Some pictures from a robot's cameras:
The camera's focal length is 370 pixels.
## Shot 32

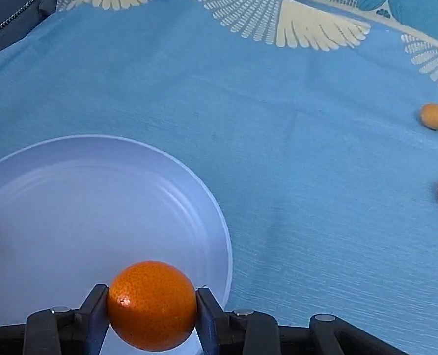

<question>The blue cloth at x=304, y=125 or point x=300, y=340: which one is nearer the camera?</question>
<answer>Point x=300, y=340.</answer>
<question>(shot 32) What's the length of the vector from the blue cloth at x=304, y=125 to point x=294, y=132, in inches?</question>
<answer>Approx. 0.6 in.</answer>
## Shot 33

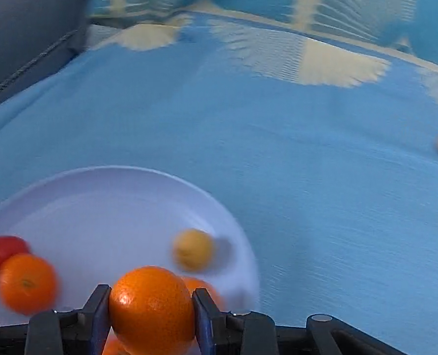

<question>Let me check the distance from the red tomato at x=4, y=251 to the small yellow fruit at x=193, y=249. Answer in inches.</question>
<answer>Approx. 4.9 in.</answer>
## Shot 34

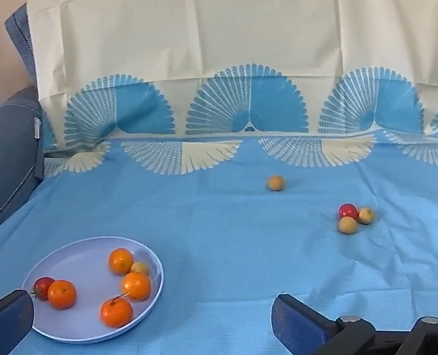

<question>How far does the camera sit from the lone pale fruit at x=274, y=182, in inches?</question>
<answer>Approx. 25.1 in.</answer>
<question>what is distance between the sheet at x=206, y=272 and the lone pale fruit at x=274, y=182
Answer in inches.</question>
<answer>Approx. 8.9 in.</answer>
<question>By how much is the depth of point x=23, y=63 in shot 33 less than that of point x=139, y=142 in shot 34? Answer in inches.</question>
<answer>15.8 in.</answer>
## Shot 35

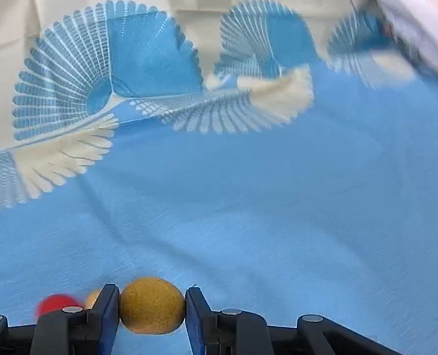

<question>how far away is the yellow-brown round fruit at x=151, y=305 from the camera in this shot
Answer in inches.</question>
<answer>Approx. 4.7 in.</answer>
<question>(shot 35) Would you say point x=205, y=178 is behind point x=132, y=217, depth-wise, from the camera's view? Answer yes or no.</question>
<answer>Yes.</answer>
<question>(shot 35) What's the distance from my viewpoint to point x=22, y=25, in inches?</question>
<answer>Approx. 15.2 in.</answer>
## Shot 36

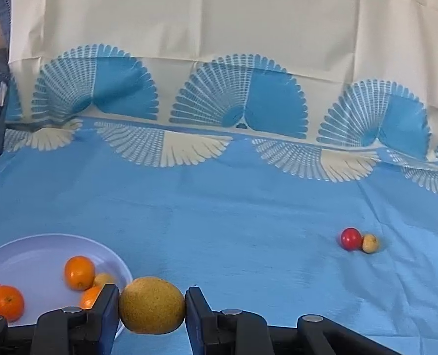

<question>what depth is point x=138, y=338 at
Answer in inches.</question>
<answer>Approx. 12.9 in.</answer>
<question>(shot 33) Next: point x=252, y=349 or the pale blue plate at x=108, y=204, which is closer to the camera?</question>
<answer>Point x=252, y=349.</answer>
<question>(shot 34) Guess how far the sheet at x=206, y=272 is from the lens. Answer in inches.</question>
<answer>Approx. 19.0 in.</answer>
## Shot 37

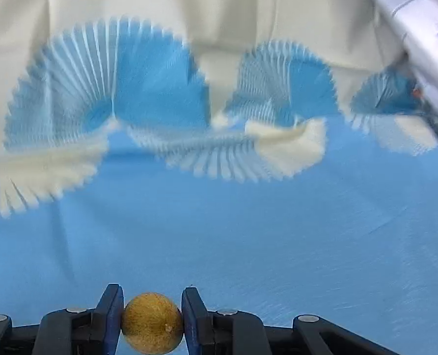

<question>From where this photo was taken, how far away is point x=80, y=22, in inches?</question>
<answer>Approx. 15.8 in.</answer>
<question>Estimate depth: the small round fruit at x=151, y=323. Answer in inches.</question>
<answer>Approx. 4.6 in.</answer>
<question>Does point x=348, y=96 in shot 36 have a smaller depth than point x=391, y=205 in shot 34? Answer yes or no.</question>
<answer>No.</answer>
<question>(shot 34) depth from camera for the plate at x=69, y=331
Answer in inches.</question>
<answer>Approx. 15.4 in.</answer>
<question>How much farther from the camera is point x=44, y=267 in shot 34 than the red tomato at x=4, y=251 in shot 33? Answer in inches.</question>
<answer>10.7 in.</answer>
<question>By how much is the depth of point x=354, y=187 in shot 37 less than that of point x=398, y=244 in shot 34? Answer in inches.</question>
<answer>3.9 in.</answer>
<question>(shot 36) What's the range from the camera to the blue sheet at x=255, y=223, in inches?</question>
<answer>Approx. 20.0 in.</answer>
